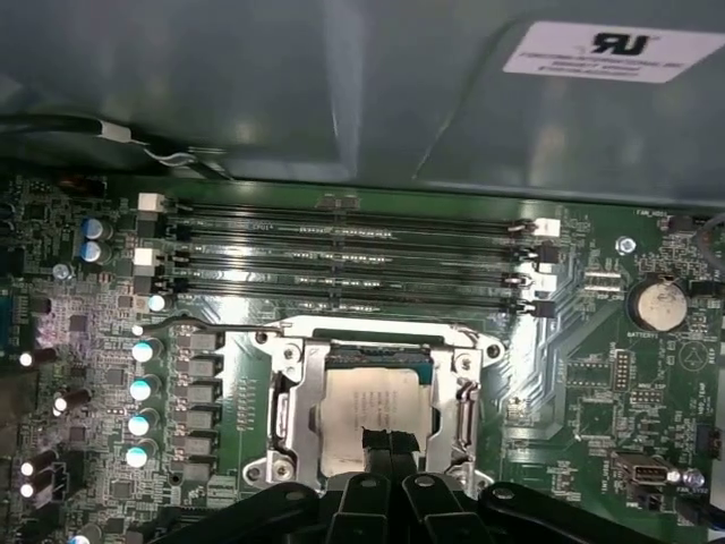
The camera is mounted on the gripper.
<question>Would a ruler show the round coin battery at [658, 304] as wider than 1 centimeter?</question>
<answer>yes</answer>
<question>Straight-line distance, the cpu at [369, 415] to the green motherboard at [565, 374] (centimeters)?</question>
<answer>8.3</answer>
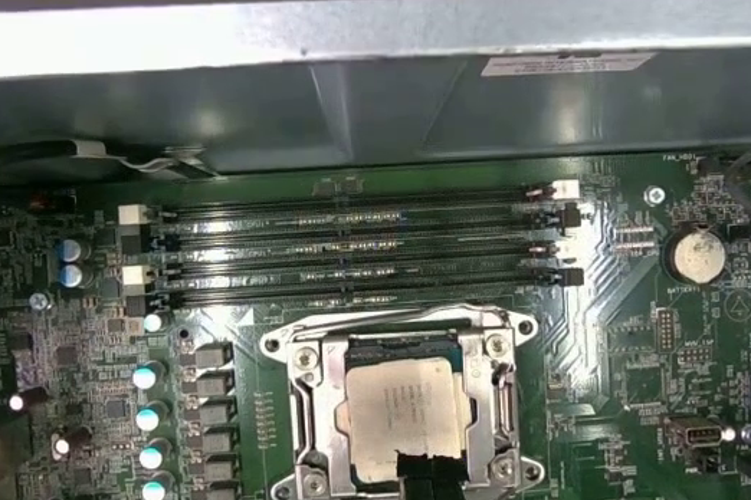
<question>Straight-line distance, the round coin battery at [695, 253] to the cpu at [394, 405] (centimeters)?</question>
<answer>12.6</answer>
